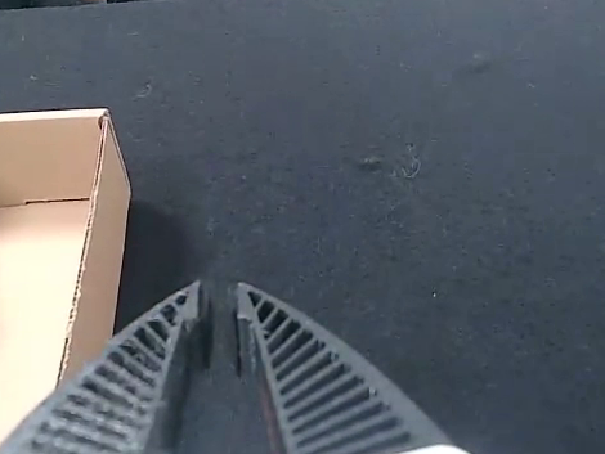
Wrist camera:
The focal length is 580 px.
the spot at pixel <493, 340> depth (from camera): 22.4 cm.
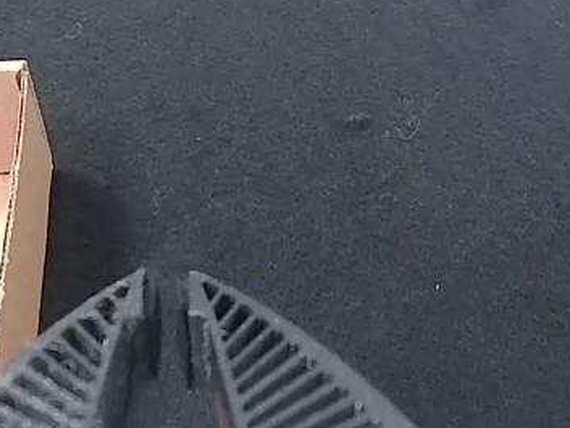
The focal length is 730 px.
the spot at pixel <488, 4> depth (from camera): 31.7 cm.
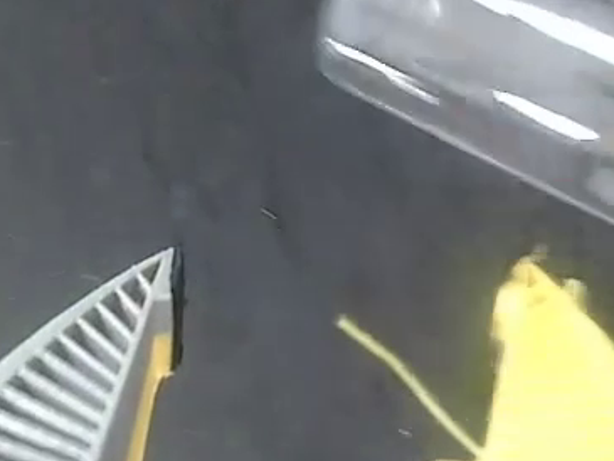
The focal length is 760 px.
the spot at pixel <444, 84> depth (from camera): 17.3 cm.
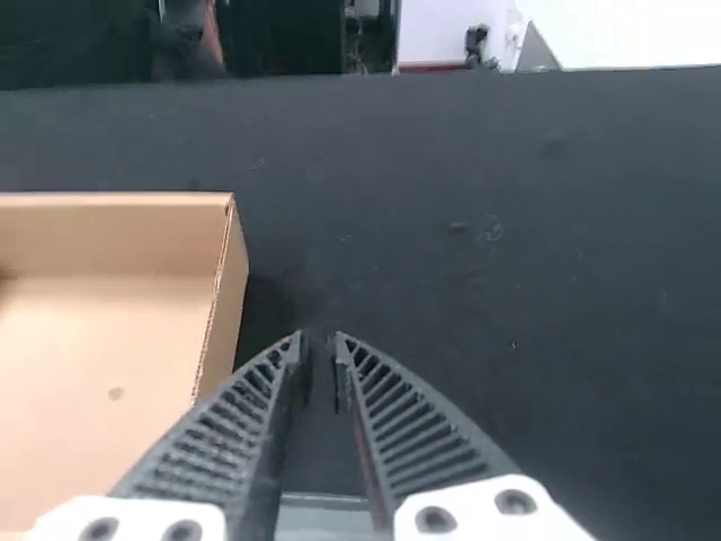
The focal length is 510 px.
the spot at pixel <61, 203> depth (from camera): 22.6 cm.
